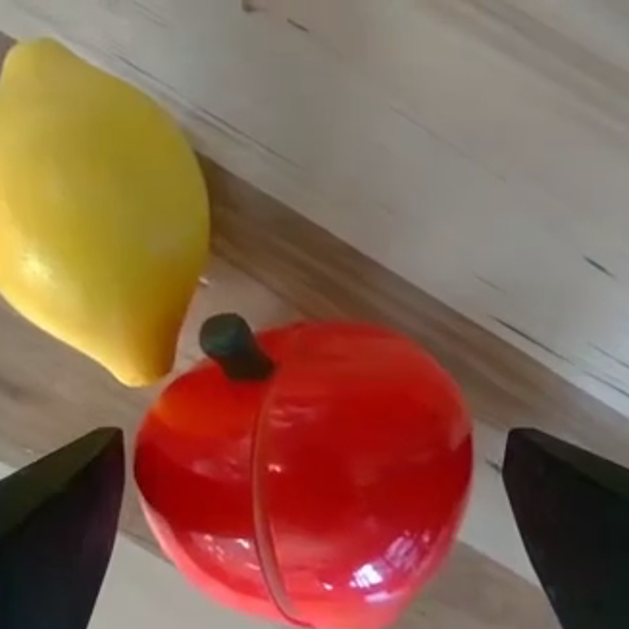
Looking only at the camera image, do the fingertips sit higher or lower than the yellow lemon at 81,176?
Lower
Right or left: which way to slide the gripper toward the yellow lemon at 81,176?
Left
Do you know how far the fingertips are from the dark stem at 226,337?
Around 3 centimeters
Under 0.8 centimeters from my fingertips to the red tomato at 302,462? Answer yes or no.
No
